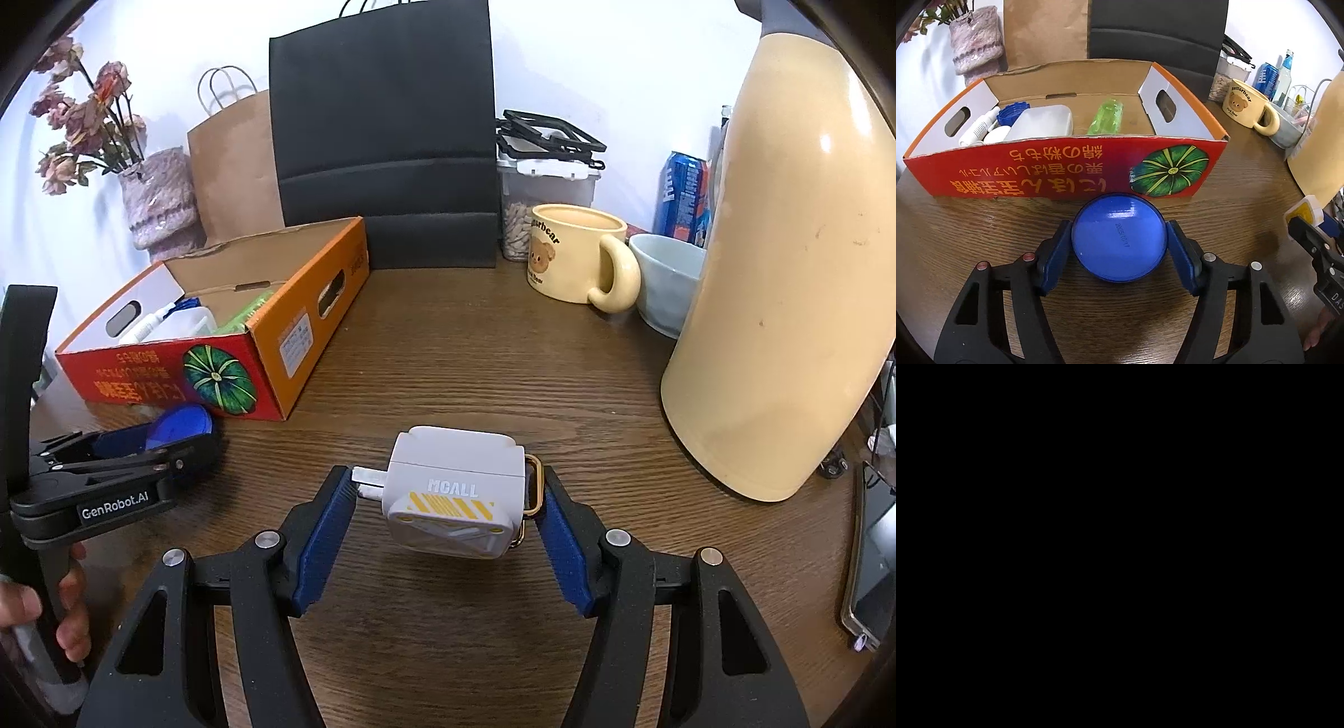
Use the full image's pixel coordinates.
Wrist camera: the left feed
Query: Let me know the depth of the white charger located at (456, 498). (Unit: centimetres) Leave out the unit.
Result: 9.5
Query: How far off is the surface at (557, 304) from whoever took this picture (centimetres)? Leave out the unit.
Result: 29.9
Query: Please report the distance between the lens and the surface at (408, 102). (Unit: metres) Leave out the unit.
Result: 0.261
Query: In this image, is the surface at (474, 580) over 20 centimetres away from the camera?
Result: No.
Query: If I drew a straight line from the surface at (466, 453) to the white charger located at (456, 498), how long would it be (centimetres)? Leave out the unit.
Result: 1.6
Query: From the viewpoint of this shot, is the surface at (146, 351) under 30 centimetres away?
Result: Yes.
